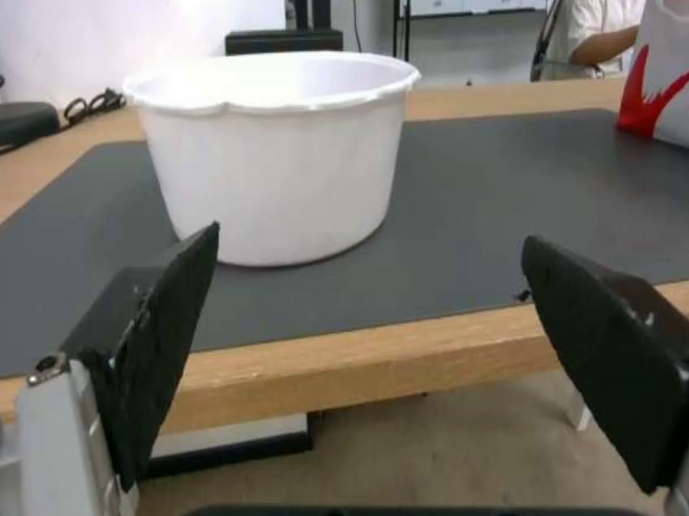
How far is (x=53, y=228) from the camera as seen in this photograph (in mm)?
336

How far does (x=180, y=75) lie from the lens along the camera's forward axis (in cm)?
36.9

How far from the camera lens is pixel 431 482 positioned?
1.08 meters

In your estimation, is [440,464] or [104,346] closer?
[104,346]

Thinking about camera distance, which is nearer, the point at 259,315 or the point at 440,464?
the point at 259,315

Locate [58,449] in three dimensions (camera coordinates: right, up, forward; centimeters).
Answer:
(-4.7, -2.3, 6.4)

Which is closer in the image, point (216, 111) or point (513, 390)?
point (216, 111)

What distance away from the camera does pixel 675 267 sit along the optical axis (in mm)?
288

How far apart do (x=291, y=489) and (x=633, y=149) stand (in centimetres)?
94.3

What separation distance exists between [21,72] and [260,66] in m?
0.60

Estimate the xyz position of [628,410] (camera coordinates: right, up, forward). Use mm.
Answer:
(62, -25, 87)

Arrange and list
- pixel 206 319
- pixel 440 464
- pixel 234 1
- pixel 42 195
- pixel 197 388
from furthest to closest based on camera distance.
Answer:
1. pixel 440 464
2. pixel 234 1
3. pixel 42 195
4. pixel 206 319
5. pixel 197 388

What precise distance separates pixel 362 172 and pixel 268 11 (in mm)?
590

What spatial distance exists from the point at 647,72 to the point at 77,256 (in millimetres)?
636

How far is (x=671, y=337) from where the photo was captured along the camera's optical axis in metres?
0.08

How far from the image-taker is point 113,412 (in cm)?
7.8

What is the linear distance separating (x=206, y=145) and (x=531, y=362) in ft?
0.74

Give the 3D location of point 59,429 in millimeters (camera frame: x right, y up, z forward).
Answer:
(-48, -22, 66)

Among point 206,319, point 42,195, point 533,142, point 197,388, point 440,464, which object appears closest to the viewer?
point 197,388

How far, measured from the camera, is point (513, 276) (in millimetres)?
281

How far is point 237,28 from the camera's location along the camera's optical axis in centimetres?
75.2

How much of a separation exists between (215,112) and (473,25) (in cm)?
318.9

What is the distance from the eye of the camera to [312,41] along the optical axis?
0.67 metres
